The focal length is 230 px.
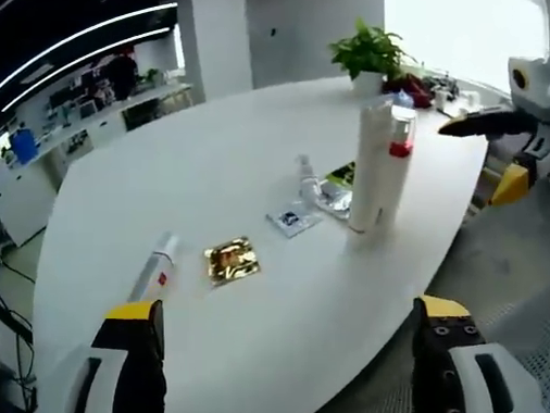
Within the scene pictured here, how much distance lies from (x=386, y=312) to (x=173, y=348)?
232 mm

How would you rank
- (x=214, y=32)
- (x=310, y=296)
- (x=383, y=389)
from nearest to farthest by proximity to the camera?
(x=383, y=389)
(x=310, y=296)
(x=214, y=32)

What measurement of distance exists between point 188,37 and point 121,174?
2539mm

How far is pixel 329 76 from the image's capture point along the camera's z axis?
2.403 m

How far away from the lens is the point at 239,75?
2.570m

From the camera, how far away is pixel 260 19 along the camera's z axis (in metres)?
2.519

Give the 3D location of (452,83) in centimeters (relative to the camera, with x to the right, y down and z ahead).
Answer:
(115.0, -80.3, 100.1)

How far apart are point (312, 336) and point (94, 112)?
3764mm

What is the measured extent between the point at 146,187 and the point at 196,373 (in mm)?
408

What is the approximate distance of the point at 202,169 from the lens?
0.488 meters

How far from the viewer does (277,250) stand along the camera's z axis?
0.295 m

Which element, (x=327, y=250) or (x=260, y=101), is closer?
(x=327, y=250)

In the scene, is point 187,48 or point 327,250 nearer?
point 327,250

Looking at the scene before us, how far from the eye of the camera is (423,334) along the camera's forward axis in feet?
0.235

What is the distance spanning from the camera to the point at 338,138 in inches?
21.63

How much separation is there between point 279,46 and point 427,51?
1.943 m

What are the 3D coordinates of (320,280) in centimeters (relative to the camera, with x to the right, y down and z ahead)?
(5.2, 8.6, 25.3)

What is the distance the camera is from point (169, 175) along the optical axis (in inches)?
19.17

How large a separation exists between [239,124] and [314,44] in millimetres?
2378

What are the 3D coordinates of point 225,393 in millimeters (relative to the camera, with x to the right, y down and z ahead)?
(-48, 175, 159)

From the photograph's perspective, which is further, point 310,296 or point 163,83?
point 163,83

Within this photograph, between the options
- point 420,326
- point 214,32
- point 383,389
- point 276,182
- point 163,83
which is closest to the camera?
point 420,326

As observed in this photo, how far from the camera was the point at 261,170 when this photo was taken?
45.8 cm
